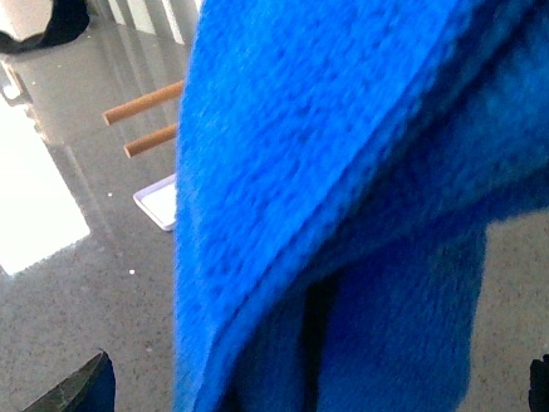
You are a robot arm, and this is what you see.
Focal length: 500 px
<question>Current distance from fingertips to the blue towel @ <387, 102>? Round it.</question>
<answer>Approximately 0.06 meters</answer>
